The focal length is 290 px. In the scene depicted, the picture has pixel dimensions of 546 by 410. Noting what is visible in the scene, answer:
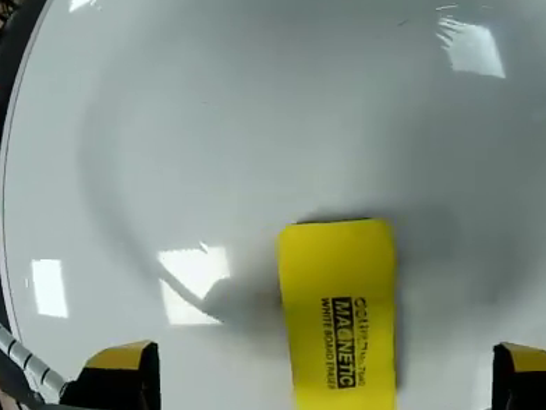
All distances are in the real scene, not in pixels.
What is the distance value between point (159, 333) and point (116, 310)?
34 millimetres

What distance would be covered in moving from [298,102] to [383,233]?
0.081 metres

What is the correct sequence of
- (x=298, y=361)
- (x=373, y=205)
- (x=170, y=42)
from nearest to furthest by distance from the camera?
(x=298, y=361)
(x=373, y=205)
(x=170, y=42)

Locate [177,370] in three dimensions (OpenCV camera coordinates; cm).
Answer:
(-6.2, 9.7, 15.1)

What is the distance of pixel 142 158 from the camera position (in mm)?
160

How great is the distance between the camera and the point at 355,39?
14.7 centimetres

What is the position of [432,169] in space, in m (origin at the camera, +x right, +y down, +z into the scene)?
(0.083, -0.020, 0.138)

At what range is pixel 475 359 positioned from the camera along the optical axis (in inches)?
5.01

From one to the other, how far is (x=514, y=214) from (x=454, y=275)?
55 mm

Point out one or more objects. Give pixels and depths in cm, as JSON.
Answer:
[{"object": "eraser", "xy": [336, 324], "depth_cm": 11.7}]

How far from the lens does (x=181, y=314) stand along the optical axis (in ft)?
0.499

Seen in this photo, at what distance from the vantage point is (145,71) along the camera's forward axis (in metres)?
0.165

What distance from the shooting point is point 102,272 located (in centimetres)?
16.1

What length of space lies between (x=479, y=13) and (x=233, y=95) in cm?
18.1

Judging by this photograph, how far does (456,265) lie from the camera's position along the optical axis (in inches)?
5.25

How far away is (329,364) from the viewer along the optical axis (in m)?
0.116

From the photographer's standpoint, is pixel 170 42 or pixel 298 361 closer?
pixel 298 361

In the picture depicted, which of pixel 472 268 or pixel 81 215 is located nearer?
pixel 472 268
